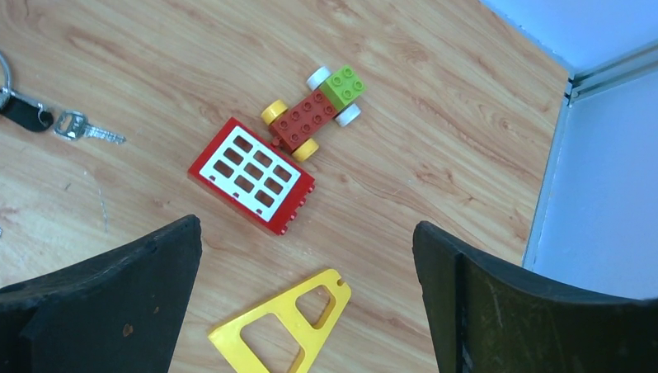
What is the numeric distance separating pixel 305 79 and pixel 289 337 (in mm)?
263

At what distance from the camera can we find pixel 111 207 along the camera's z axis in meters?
0.297

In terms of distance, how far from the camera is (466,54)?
47.4cm

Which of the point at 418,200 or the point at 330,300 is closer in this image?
the point at 330,300

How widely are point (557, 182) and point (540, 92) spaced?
0.441 feet

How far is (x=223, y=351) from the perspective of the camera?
0.980 feet

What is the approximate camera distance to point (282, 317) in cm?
32.0

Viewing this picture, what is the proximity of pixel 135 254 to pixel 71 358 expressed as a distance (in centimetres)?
3.4

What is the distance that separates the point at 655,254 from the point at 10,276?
2.003 ft

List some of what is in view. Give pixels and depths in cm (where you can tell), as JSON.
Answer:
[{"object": "key", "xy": [72, 126], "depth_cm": 29.4}, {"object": "small brick car", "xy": [312, 114], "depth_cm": 34.7}, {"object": "red window plate", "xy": [251, 177]}]

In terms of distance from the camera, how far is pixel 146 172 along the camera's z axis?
31.1 centimetres

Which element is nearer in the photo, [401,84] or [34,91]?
[34,91]

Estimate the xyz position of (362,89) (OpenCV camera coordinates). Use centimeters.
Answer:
(3.3, -9.6, 35.0)

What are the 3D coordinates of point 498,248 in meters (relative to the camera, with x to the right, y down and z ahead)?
(0.210, 0.077, 0.443)

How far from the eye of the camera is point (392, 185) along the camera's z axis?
1.316 feet

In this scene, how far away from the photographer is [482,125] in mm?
465

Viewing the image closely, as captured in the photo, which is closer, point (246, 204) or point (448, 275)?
point (448, 275)

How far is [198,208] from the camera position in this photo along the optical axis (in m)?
0.322
